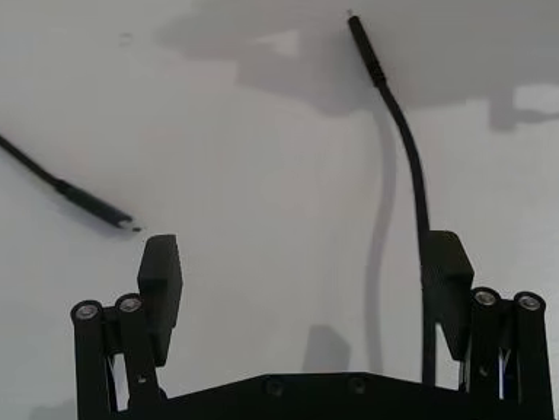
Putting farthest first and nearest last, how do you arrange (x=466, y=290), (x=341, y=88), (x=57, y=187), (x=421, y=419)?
1. (x=341, y=88)
2. (x=57, y=187)
3. (x=466, y=290)
4. (x=421, y=419)

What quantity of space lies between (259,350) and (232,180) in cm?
7.2

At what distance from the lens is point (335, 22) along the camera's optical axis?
0.944 feet

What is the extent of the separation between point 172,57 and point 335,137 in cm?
8.7

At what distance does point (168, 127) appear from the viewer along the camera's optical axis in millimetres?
251

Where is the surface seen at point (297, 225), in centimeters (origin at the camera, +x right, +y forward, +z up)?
(0.7, 23.3, -0.6)

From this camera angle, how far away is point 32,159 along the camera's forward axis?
24.0 centimetres

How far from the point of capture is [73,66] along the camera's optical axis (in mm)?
265

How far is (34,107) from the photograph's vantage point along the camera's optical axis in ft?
0.830

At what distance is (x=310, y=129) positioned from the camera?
25.6 cm

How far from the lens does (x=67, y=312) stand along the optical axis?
0.213 metres

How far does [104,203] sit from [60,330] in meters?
0.051

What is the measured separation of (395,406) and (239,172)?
14.8 cm

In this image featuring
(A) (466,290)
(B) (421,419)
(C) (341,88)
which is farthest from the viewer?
(C) (341,88)

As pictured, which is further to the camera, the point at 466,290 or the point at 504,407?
the point at 466,290

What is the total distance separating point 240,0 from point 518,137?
0.153 m

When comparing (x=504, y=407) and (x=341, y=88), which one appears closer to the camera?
(x=504, y=407)

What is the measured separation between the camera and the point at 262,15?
0.287 meters

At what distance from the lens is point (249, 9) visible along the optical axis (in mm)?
288

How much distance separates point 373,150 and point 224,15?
0.104 meters

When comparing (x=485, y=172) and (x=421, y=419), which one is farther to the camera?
(x=485, y=172)

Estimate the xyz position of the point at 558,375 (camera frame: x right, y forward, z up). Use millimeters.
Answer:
(105, 215, -62)

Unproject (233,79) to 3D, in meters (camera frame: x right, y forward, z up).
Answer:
(-0.021, 0.267, 0.061)
